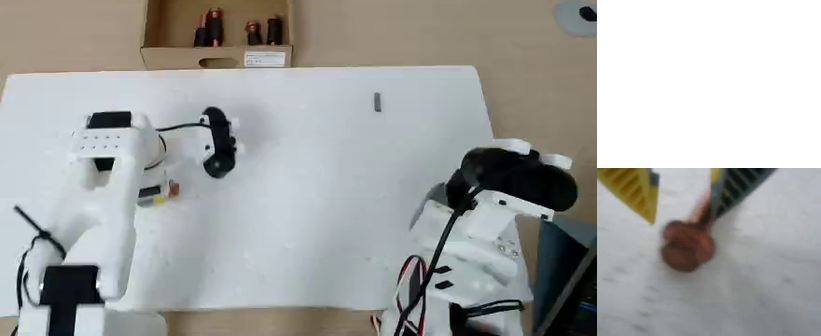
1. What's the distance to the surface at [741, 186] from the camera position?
The camera is 7.6 centimeters from the surface at [741, 186].
